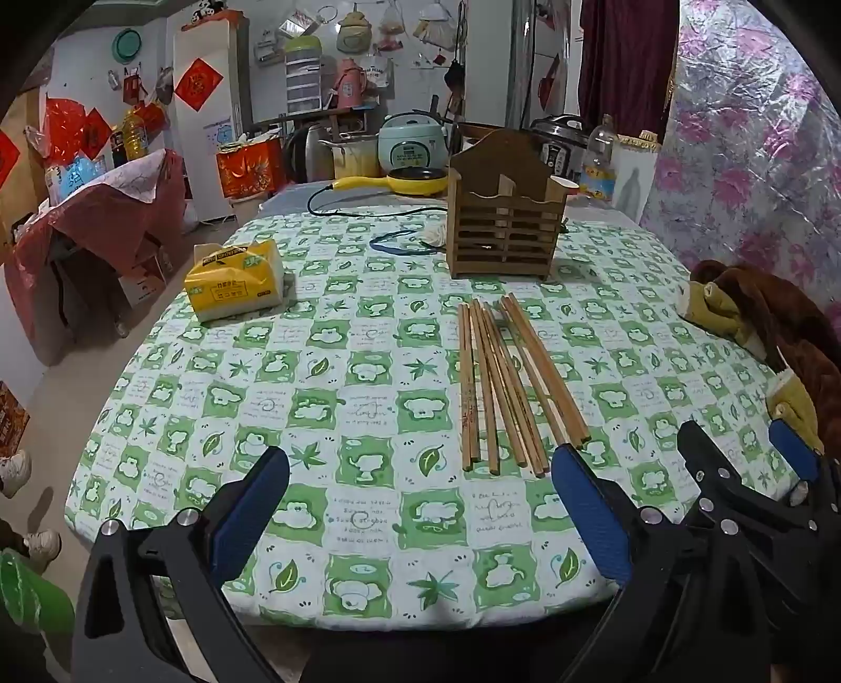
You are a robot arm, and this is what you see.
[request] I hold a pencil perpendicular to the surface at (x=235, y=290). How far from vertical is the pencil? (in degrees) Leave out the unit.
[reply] 83
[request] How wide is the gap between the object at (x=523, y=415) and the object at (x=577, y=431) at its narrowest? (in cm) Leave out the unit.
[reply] 2
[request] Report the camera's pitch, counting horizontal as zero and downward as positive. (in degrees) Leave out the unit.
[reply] 42
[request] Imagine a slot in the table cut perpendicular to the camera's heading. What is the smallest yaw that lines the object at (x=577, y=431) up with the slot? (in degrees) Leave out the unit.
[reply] 81
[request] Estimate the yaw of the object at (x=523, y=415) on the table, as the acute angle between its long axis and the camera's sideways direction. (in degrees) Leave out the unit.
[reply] 86
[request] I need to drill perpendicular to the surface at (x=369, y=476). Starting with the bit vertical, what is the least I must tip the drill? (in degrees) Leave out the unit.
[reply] 0
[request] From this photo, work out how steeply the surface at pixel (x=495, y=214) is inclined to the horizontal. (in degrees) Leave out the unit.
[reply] 89
